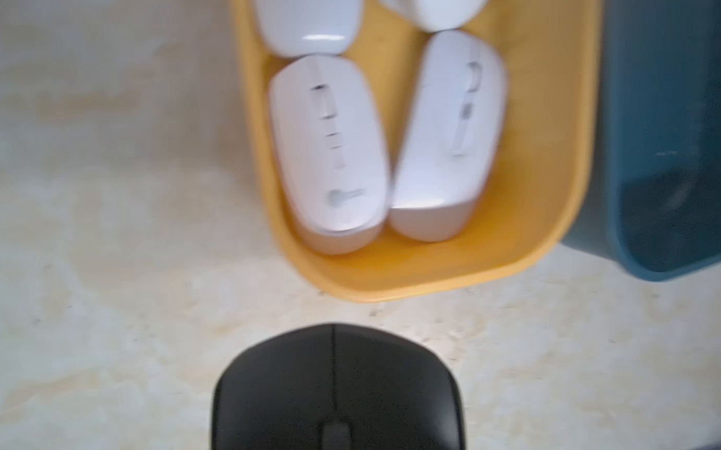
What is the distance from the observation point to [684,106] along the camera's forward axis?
28.6 centimetres

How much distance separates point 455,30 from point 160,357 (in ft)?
0.799

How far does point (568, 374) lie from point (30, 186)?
15.34 inches

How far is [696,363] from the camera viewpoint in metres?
0.348

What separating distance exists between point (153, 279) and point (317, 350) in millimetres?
157

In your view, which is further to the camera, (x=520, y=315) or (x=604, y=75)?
(x=520, y=315)

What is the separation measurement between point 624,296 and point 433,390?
307mm

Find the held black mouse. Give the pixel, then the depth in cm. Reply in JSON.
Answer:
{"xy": [336, 426], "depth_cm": 6.9}

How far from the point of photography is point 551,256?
27.5 cm

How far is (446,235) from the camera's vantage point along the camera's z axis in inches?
8.80

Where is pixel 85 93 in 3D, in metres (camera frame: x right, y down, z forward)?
(-0.137, -0.061, 0.168)

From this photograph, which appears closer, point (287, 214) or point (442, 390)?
point (442, 390)

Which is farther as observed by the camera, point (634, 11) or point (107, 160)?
point (634, 11)

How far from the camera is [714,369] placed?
0.358 metres

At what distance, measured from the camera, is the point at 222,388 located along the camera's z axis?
0.232ft

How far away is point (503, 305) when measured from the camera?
0.874 ft

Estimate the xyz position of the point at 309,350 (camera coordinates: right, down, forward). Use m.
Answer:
(-0.011, 0.026, 0.072)

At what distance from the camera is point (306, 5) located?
17.4 centimetres
